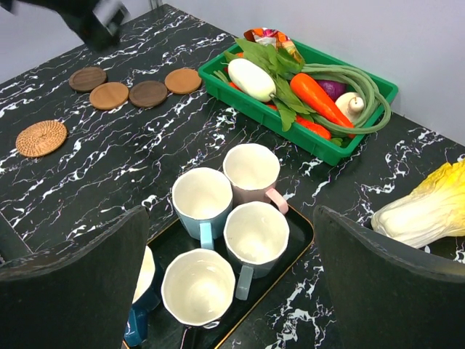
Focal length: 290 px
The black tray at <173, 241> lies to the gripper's left.
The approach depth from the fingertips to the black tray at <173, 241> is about 138 millimeters.
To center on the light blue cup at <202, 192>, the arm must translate left.
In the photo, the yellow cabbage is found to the right of the gripper.
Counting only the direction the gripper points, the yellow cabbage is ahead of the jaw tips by 146 millimeters.
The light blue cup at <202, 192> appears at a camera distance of 415 millimeters.
